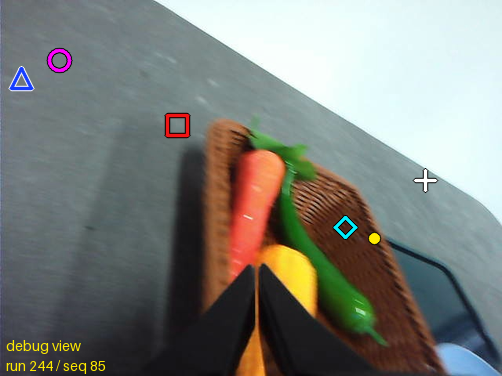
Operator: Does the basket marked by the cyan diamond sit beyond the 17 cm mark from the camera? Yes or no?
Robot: yes
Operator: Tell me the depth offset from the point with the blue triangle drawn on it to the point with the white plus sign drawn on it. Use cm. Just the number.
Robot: 59.7
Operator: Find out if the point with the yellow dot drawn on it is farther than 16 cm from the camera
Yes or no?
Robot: yes
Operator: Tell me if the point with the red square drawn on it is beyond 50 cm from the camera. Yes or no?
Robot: no
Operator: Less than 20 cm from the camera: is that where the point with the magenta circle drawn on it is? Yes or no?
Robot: no
